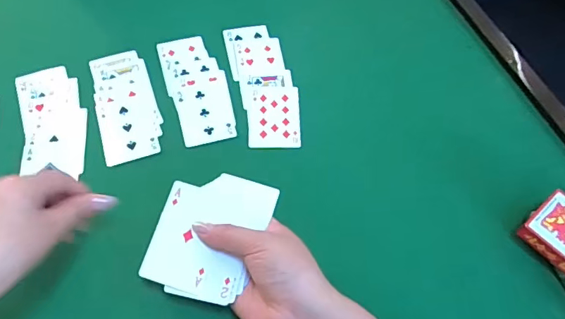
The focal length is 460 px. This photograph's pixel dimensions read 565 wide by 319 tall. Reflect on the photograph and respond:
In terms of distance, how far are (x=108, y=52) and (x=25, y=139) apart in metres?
0.15

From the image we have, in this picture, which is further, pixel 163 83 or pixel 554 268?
pixel 163 83

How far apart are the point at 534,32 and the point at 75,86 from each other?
126.5cm

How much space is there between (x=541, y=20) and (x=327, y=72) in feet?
3.30

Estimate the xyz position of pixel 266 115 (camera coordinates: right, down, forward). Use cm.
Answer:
(-1.8, -5.0, 52.2)

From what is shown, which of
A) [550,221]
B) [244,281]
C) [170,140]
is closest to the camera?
[244,281]

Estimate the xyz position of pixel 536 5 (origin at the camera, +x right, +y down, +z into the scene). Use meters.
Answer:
(0.707, -0.429, 1.275)

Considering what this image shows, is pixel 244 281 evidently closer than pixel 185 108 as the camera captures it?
Yes

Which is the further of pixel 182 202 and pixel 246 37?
pixel 246 37

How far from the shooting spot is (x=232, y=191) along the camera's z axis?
1.349 feet

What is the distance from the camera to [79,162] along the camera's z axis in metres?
0.49

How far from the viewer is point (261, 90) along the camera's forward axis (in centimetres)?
54.2

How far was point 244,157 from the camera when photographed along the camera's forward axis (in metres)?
0.50

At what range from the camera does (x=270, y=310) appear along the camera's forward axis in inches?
13.74

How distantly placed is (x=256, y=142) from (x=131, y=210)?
0.15 metres

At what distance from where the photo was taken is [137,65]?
1.836ft

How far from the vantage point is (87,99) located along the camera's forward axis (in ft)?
1.74

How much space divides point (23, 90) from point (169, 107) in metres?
0.17

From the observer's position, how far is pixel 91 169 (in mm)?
481

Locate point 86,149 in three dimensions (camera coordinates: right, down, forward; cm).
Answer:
(-21.2, -1.0, 49.6)

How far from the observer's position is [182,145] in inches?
19.59

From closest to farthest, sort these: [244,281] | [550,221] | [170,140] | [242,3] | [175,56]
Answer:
1. [244,281]
2. [550,221]
3. [170,140]
4. [175,56]
5. [242,3]

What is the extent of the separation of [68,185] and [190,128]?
151 millimetres
